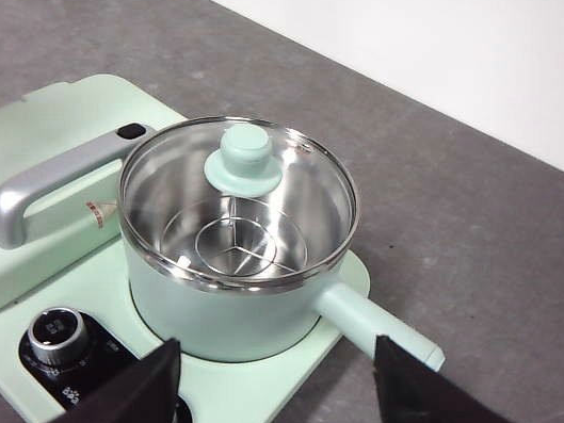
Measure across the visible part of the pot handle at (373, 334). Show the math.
True size ≈ 2.8 cm
Endpoints: (363, 350), (388, 313)
Apparent size = √((388 - 363)² + (350 - 313)²) = 45 px
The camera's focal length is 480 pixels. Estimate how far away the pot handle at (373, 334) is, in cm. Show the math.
Depth = focal length · true size / apparent size = 480 · 2.8 / 45 = 29.9 cm
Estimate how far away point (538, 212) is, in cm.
57.6
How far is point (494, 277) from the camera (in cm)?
49.5
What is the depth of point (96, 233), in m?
0.367
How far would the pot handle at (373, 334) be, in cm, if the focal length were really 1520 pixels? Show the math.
Depth = focal length · true size / apparent size = 1520 · 2.8 / 45 = 94.6 cm
